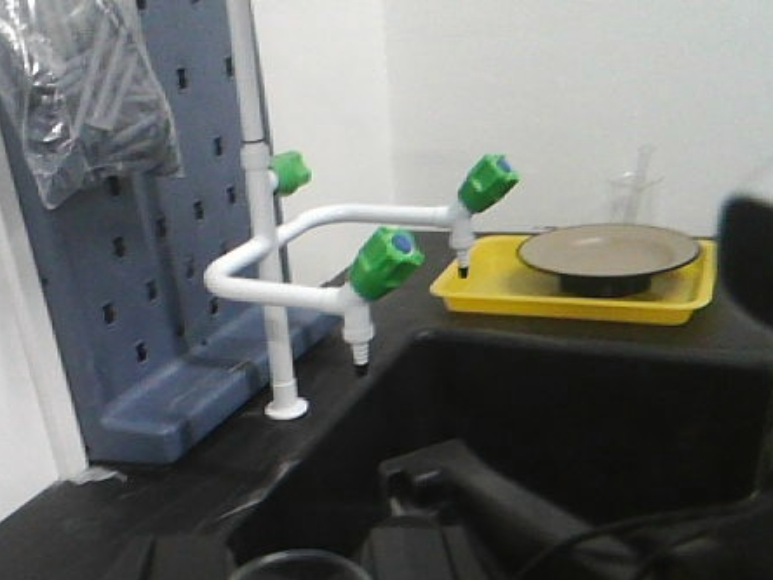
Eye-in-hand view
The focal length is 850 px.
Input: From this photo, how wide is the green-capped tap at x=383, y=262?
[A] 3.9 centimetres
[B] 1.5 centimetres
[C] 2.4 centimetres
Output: A
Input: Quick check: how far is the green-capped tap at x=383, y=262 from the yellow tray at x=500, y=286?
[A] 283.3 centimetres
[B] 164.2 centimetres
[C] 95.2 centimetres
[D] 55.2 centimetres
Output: D
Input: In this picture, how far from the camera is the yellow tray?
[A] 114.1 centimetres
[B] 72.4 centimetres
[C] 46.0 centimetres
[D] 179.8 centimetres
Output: A
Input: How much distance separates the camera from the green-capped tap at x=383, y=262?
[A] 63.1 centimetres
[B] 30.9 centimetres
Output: A
